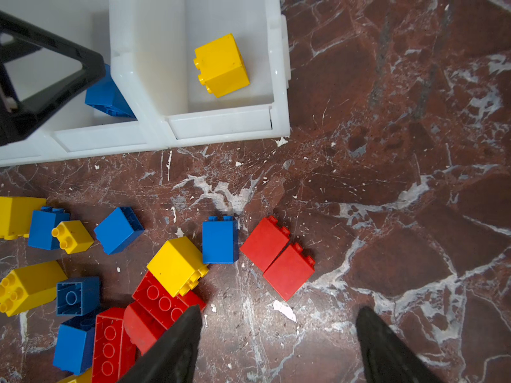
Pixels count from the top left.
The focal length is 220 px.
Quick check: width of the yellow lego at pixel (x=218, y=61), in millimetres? ~44 mm
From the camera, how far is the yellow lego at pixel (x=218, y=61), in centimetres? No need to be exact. ~20 cm
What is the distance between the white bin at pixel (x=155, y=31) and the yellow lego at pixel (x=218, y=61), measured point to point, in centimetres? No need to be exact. ~6 cm
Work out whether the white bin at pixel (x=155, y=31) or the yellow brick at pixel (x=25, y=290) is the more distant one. the yellow brick
